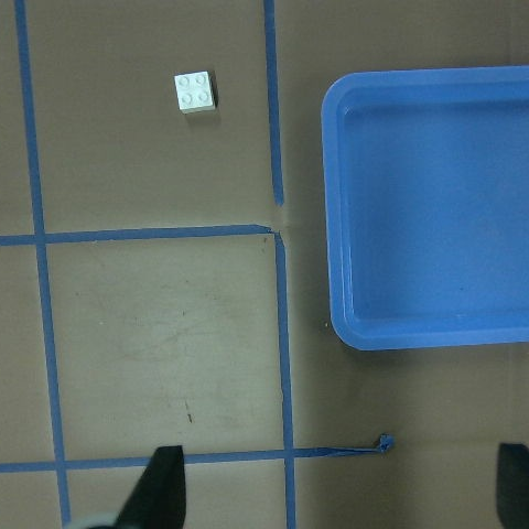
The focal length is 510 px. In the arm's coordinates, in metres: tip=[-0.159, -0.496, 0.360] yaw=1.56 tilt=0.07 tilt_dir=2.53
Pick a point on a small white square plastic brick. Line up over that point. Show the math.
Small white square plastic brick: pixel (194, 88)
Where the gripper would land: (305, 301)
Gap right in the image ≈ -0.102 m
Gap up in the image ≈ 0.212 m
Image right, in the arm's axes = (cos(yaw), sin(yaw)) = (cos(1.56), sin(1.56)) = (0.011, 1.000)
Image up, in the arm's axes = (-sin(yaw), cos(yaw)) = (-1.000, 0.011)
Move = gap right × image right + gap up × image up = -0.102 × (0.011, 1.000) + 0.212 × (-1.000, 0.011) = (-0.213, -0.100) m
Target = tip + move = (-0.159, -0.496) + (-0.213, -0.100) = (-0.372, -0.596) m
Length of the move = √((-0.213)² + (-0.100)²) = 0.235 m
Lined up to begin with (within 0.02 m)? 0.235 ≥ 0.02, so no
